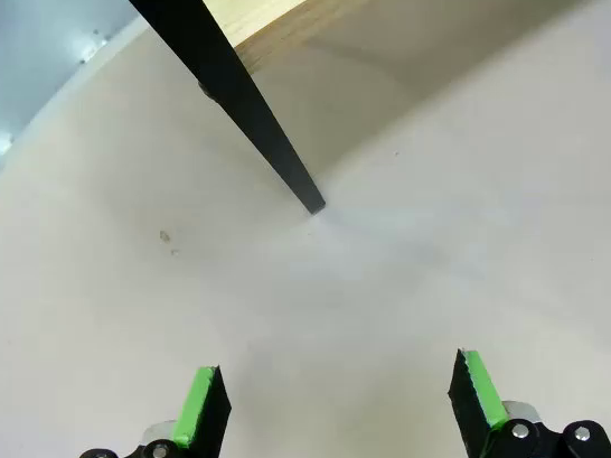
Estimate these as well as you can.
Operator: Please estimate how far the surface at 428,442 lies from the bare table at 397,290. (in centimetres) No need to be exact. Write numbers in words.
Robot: ten centimetres
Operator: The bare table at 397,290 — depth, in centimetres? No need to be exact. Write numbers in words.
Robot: twenty-three centimetres
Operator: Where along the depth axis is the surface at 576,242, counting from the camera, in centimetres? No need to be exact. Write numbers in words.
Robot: twenty-two centimetres
